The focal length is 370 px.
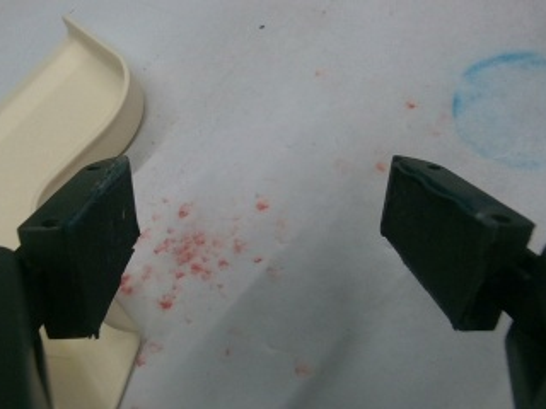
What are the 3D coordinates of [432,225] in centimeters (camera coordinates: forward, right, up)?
(8.7, 3.6, -0.5)

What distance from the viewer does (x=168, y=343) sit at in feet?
0.417

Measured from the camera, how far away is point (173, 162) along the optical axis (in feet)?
0.523

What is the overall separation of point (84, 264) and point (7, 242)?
12.0 cm

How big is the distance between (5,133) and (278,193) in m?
0.160

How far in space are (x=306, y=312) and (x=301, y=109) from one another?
0.082m

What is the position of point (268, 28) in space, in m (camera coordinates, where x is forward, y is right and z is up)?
(0.181, -0.002, 0.086)

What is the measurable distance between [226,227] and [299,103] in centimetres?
6.2

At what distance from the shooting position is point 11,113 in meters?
0.196

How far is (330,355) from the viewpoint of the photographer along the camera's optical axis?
4.58 inches

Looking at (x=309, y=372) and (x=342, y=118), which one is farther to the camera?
(x=342, y=118)

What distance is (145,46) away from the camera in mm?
196

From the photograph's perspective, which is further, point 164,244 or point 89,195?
point 164,244

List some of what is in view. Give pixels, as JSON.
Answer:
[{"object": "blue ring stain", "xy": [528, 106]}]

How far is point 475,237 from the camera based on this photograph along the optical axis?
7.5cm

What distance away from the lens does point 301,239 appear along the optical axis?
0.133m

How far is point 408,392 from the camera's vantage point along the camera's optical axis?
108mm

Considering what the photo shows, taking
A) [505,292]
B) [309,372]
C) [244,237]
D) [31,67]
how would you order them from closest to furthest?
1. [505,292]
2. [309,372]
3. [244,237]
4. [31,67]
